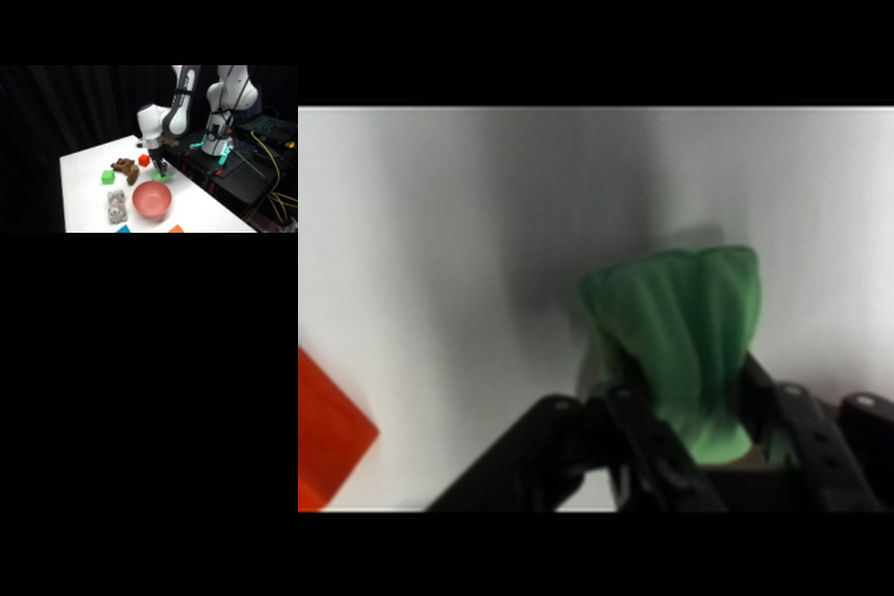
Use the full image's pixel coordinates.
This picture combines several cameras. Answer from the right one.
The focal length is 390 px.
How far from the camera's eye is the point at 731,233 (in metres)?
0.194

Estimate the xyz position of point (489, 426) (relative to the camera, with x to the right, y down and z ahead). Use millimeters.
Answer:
(-52, 63, 192)

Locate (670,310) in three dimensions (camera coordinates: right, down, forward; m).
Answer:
(0.027, 0.005, 0.141)

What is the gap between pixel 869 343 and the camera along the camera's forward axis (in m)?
0.216

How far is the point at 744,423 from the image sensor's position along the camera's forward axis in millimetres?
133

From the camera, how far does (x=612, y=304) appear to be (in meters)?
0.147

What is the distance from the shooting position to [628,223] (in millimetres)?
186

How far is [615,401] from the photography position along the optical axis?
0.108 meters

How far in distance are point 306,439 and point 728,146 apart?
0.218 meters

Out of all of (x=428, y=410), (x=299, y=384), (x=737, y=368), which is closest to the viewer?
(x=737, y=368)

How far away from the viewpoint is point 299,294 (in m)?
0.171

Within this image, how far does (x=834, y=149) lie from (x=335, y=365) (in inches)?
10.21

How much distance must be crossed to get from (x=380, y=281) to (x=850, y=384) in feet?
0.830

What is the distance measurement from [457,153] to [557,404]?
12.0cm

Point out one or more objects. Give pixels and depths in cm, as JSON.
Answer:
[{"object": "red block", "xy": [306, 433], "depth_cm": 15.4}]

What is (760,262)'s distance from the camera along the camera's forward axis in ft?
0.651

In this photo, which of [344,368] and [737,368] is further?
[344,368]

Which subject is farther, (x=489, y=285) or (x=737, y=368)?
(x=489, y=285)
